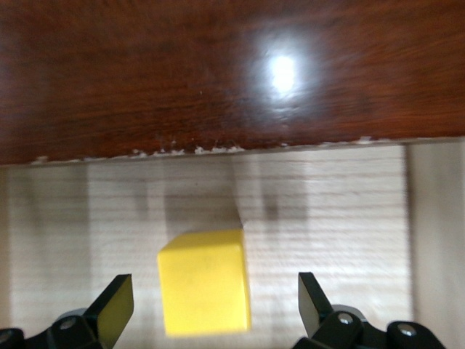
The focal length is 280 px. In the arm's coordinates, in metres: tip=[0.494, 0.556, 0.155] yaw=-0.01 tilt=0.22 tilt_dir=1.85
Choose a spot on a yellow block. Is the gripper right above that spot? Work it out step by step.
Yellow block: at (205, 282)
Where the gripper would land: (215, 278)
Offset right in the picture: about -0.003 m
Offset up in the picture: about 0.003 m
Picture right, in the arm's axes = (cos(yaw), sin(yaw)) = (cos(-0.01), sin(-0.01)) = (1.000, -0.010)
Picture up, in the arm's axes = (-sin(yaw), cos(yaw)) = (0.010, 1.000)
Move = offset right * picture right + offset up * picture up = -0.003 * (1.000, -0.010) + 0.003 * (0.010, 1.000) = (-0.003, 0.003) m
New position = tip + move = (0.494, 0.556) + (-0.003, 0.003) = (0.491, 0.559) m
Distance to move = sqrt((-0.003)^2 + 0.003^2) = 0.004 m
Lined up (within 0.02 m)? 0.004 < 0.02, so yes
